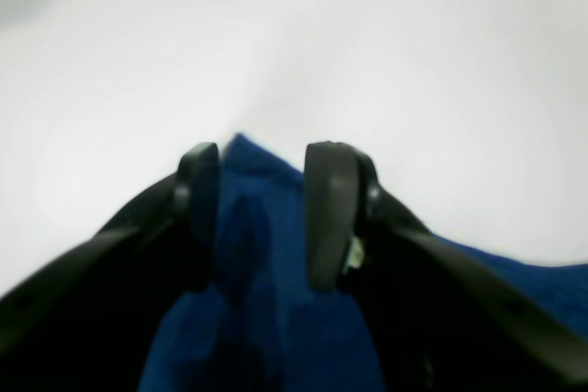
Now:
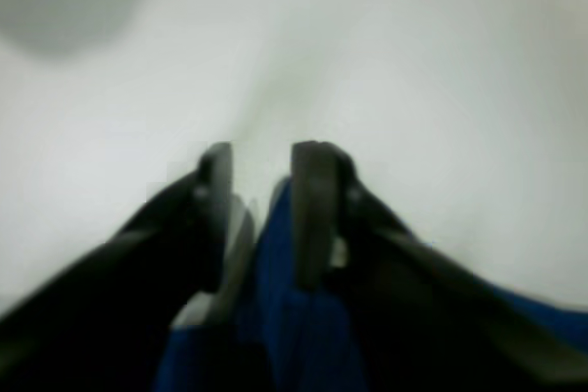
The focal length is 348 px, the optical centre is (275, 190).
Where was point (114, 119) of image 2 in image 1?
[35, 94]
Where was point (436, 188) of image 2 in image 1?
[381, 150]
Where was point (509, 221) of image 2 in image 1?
[460, 181]
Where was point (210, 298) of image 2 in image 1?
hidden
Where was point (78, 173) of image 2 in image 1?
out of view
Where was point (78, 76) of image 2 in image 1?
out of view
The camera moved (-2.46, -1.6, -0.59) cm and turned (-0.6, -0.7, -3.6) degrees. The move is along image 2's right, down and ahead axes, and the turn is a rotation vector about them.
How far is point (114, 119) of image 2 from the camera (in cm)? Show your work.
In image 1: (35, 94)
Lens distortion: small
Corrected for the turn = (35, 94) rotated by (0.6, 0.7, 3.6) degrees = (47, 76)
Disparity in x = 47 - 114 = -67 px
Pixels from centre = 47 - 275 = -228 px
Depth = (focal length * move right - pixels from centre * move ahead) / disparity = (348 * (-2.46) - (-228) * (-0.59)) / (-67) = (-856.08 - 134.52) / (-67) = -990.6 / (-67) = 14.8 cm
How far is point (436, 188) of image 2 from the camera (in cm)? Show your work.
In image 1: (381, 150)
Lens distortion: small
Corrected for the turn = (381, 150) rotated by (0.6, 0.7, 3.6) degrees = (388, 153)
Disparity in x = 388 - 436 = -48 px
Pixels from centre = 388 - 275 = 113 px
Depth = (focal length * move right - pixels from centre * move ahead) / disparity = (348 * (-2.46) - 113 * (-0.59)) / (-48) = (-856.08 - (-66.67)) / (-48) = -789.41 / (-48) = 16.4 cm
